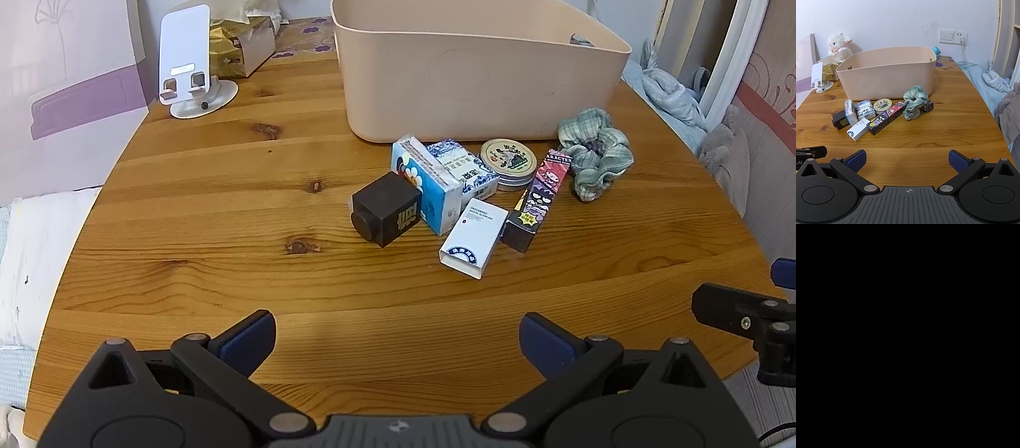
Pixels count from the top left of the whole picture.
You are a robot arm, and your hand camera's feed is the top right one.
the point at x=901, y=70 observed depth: 0.313 meters
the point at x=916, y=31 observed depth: 0.629 meters
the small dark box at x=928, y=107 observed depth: 0.333 meters
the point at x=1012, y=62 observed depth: 0.649 meters
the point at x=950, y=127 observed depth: 0.302 meters
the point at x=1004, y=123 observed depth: 0.419 meters
